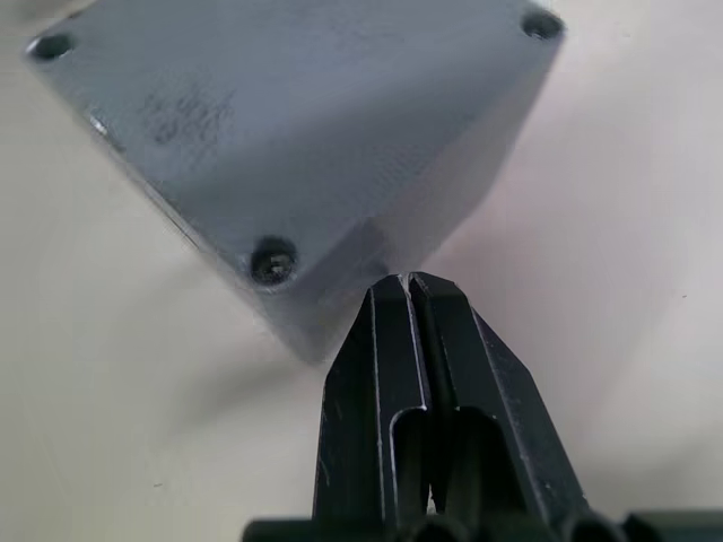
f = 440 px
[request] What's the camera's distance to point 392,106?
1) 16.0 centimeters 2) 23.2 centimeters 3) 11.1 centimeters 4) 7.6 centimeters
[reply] 4)
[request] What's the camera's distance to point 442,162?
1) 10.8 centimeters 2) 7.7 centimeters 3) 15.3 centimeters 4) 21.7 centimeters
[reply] 2)
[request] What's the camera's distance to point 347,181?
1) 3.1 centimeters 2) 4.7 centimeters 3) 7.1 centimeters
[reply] 3)
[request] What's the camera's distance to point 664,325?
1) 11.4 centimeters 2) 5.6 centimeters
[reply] 1)
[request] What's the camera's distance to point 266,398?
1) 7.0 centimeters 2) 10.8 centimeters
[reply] 2)
